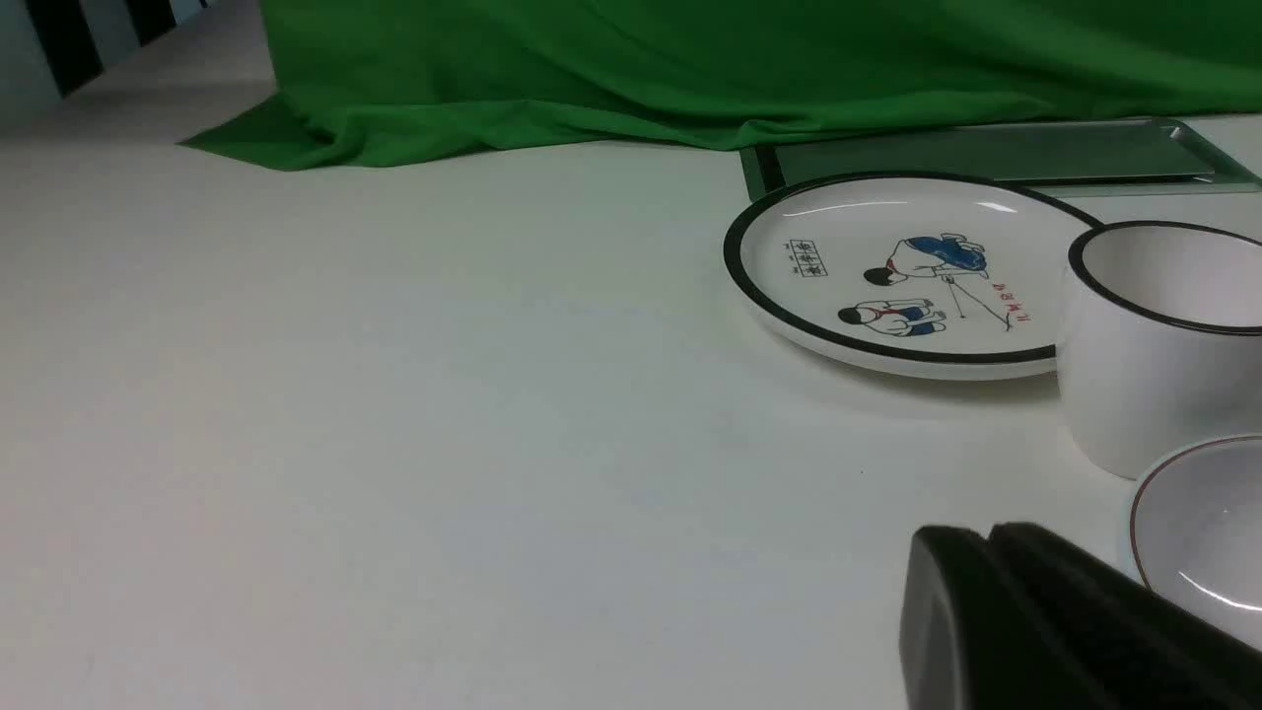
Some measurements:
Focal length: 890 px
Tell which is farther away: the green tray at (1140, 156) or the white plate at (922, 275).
I'd go with the green tray.
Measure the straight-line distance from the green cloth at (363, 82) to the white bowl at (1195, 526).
Approximately 0.539 m.
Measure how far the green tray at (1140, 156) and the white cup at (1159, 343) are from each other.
They're about 0.337 m apart.
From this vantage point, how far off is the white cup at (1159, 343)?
Roughly 0.272 m.
